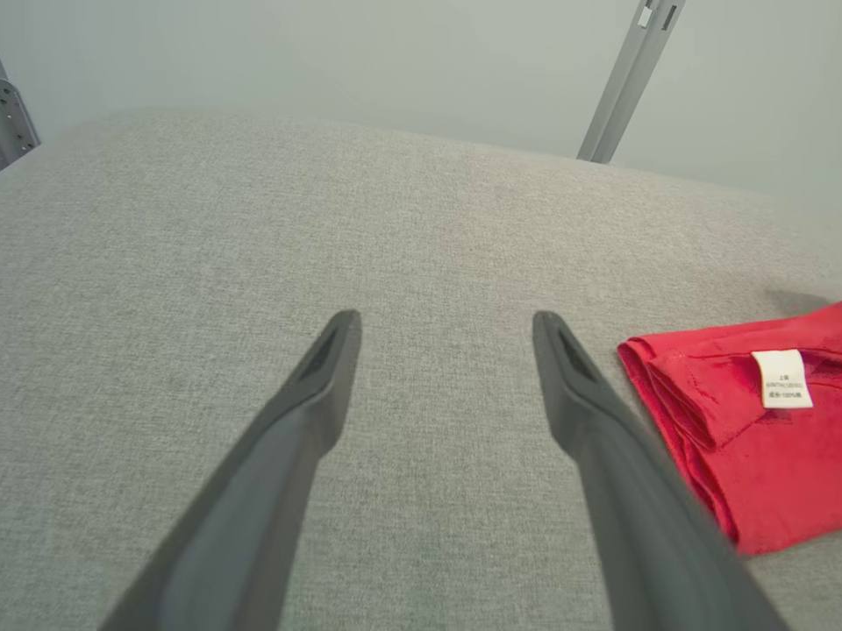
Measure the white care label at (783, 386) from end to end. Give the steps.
Real size ≈ 3.0 cm
Edges: (776, 350), (788, 409)
Size in the image = √((788 − 776)² + (409 − 350)²) = 60 px
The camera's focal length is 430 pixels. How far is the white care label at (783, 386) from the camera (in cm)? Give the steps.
Depth = focal length × real size / size in the image = 430 × 3.0 / 60 = 21.5 cm
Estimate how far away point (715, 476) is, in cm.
19.4
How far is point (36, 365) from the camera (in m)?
0.186
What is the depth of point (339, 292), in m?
0.243
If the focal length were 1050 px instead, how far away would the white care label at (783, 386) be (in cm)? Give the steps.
Depth = focal length × real size / size in the image = 1050 × 3.0 / 60 = 52.5 cm
